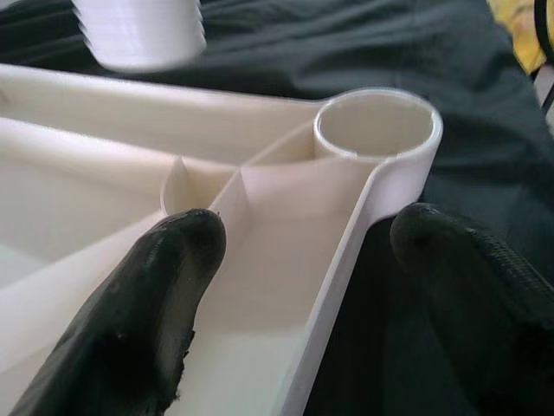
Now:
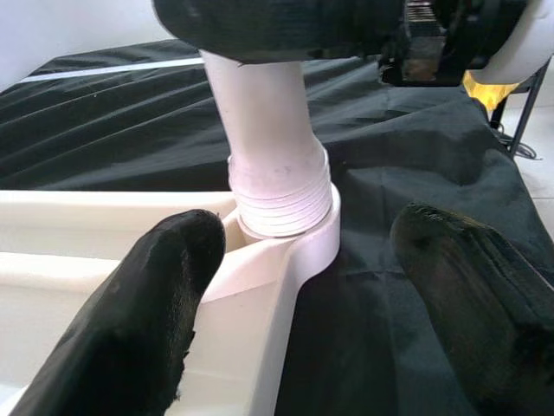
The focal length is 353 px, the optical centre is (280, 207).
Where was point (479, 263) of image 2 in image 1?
on the gripper
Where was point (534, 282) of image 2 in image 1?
on the gripper
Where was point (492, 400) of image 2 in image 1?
on the gripper
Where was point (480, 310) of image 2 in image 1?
on the gripper
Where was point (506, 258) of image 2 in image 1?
on the gripper
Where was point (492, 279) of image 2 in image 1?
on the gripper
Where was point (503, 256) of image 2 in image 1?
on the gripper
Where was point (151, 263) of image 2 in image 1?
on the gripper
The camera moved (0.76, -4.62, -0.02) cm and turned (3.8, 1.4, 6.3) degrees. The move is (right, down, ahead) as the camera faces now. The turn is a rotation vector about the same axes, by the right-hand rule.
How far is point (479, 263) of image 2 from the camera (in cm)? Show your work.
Same point in image 1: it moves with the camera, so can't triangulate
Estimated depth ≈ 6.7 cm
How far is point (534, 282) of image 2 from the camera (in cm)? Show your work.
Same point in image 1: it moves with the camera, so can't triangulate
Estimated depth ≈ 6.2 cm
